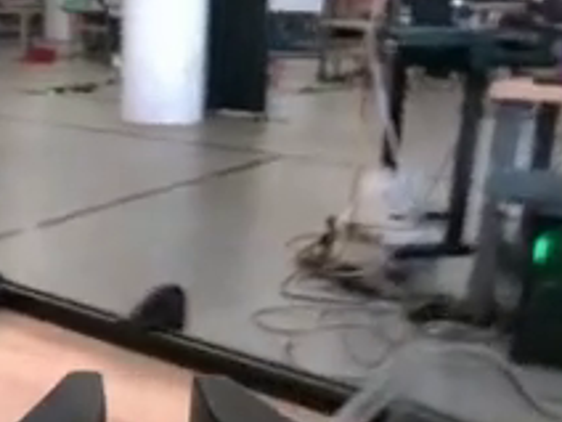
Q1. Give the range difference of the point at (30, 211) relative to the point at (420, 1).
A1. 0.59 m.

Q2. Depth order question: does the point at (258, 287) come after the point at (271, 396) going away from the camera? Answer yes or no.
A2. Yes.

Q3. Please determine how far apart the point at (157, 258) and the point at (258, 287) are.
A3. 0.49 m.

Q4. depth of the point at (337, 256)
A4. 3.71 m.

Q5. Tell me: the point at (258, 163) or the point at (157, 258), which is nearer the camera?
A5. The point at (157, 258).

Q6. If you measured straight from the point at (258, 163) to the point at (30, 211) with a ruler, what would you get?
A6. 1.61 m.

